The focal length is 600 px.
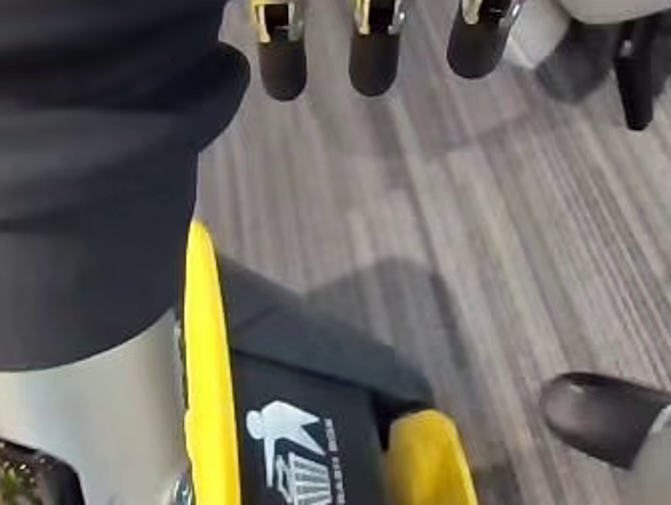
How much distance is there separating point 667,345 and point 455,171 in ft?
0.997

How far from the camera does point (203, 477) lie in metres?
0.300

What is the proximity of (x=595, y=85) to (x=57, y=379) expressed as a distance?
0.765 m

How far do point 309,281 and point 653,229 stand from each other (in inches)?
16.33

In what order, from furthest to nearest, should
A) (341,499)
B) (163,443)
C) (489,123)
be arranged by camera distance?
(489,123) → (341,499) → (163,443)

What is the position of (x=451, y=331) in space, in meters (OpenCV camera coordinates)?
(0.130, 0.088, 0.709)

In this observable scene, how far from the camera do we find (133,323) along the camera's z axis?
60 mm

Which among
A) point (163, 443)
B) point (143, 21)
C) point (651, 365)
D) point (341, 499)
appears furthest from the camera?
point (651, 365)

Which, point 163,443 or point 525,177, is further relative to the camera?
point 525,177

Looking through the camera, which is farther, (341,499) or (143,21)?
(341,499)

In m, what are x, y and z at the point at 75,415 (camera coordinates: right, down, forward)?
(-0.027, 0.017, 0.062)

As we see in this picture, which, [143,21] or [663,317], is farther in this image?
[663,317]

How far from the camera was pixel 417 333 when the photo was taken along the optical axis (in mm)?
731

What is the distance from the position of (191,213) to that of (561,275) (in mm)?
655

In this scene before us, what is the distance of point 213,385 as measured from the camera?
1.084 ft

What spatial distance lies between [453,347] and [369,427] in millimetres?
187

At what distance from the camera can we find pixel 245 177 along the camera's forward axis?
3.231 feet

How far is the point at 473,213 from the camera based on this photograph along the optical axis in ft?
2.442

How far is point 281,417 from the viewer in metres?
0.429

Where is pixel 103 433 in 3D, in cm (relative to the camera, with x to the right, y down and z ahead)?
(-2.5, 1.9, 6.4)

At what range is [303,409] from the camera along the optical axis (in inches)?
18.10

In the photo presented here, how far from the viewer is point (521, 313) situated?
0.675m
